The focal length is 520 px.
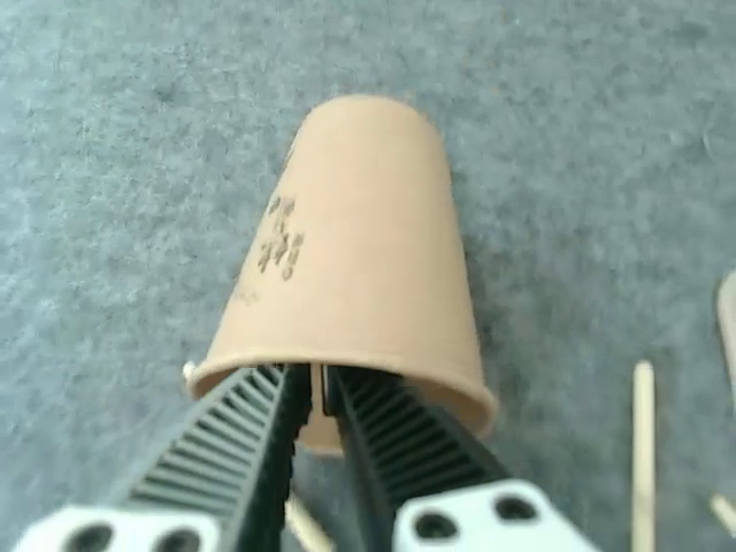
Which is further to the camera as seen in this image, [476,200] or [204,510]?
[476,200]

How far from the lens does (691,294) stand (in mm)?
187

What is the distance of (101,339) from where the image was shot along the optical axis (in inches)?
7.11

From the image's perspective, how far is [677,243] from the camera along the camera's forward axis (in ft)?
0.644

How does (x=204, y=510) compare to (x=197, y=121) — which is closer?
(x=204, y=510)

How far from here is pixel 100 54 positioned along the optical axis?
0.245m

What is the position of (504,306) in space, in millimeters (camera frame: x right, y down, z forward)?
(49, 10, 185)

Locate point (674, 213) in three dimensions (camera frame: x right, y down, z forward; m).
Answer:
(0.119, -0.025, 0.202)

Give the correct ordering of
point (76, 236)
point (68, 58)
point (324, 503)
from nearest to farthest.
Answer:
1. point (324, 503)
2. point (76, 236)
3. point (68, 58)

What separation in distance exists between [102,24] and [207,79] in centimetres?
6.8

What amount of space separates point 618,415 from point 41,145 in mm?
246

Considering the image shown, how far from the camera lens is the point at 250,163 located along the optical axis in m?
0.215

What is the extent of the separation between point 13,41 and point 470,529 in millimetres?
298

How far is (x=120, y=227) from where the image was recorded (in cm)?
20.2

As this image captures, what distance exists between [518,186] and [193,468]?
0.166m

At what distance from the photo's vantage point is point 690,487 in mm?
157

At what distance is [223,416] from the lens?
9.7cm

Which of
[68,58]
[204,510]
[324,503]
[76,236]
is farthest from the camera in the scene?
[68,58]

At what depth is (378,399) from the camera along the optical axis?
0.339ft

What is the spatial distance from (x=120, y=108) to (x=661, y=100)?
0.238 metres

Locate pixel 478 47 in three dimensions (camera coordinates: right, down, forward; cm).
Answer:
(5.3, -10.8, 24.5)

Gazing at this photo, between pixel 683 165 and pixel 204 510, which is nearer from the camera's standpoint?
pixel 204 510
